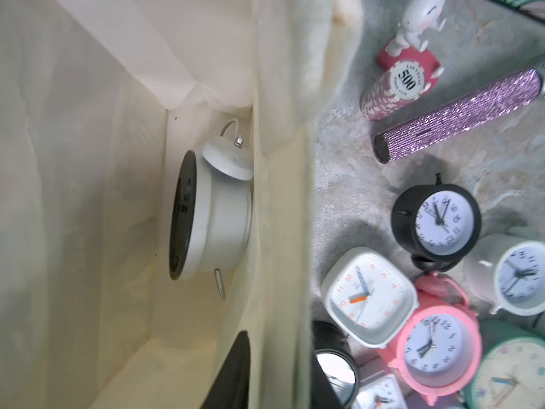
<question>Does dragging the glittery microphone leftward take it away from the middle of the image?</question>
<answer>no</answer>
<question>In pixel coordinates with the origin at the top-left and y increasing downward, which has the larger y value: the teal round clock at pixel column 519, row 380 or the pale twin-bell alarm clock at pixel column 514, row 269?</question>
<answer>the teal round clock</answer>
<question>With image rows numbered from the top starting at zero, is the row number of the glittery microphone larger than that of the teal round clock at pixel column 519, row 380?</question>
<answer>no</answer>
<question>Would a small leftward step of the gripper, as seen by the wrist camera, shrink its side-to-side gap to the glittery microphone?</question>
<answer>no</answer>
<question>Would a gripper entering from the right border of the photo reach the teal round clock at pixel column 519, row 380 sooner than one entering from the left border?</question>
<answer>yes</answer>
